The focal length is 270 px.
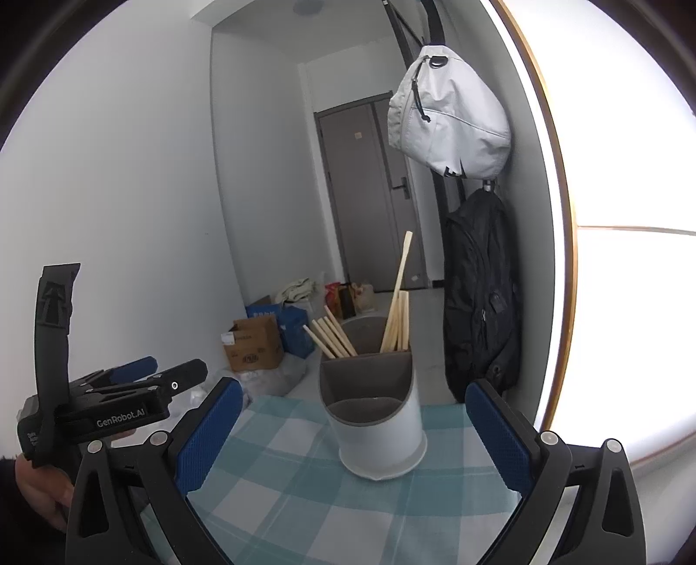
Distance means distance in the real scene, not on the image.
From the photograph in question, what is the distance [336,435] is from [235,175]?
1.66 meters

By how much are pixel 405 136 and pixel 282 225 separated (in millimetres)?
1665

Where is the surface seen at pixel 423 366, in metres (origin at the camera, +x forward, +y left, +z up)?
(1.268, -0.329, -0.315)

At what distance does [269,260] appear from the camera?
5.791 ft

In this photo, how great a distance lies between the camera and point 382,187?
94.23 inches

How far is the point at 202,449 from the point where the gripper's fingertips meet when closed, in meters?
0.08

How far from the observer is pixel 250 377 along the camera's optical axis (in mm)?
1176

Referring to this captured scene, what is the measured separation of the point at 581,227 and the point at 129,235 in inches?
53.59

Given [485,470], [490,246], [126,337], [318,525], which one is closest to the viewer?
[318,525]

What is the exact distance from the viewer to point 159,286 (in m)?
0.94

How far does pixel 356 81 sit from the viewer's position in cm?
204.8

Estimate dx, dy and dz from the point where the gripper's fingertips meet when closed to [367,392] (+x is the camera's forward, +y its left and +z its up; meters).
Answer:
(0.182, -0.012, -0.073)

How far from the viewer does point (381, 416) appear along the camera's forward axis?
0.27 meters

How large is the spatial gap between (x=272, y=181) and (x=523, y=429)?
82.38 inches

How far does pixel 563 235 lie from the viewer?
25.6 centimetres

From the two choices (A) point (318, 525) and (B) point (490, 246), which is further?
(B) point (490, 246)

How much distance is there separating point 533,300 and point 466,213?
21.6 cm

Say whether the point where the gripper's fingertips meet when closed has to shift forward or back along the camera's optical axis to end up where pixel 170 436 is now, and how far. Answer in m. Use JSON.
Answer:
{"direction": "back", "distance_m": 0.066}

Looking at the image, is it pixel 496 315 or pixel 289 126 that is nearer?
pixel 496 315

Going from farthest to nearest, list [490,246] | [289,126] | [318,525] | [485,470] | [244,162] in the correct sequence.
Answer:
1. [289,126]
2. [244,162]
3. [490,246]
4. [485,470]
5. [318,525]

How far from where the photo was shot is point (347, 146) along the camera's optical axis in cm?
234.9

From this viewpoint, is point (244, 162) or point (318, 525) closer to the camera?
point (318, 525)

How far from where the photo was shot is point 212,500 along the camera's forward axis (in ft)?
0.80

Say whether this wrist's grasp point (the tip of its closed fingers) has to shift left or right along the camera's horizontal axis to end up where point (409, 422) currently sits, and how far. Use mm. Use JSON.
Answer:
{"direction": "right", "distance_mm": 56}

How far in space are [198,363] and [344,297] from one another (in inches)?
76.53

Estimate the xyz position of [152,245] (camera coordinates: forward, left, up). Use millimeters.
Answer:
(909, 894, 248)

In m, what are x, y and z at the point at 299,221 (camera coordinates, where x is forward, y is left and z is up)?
(2.163, 0.474, 0.685)
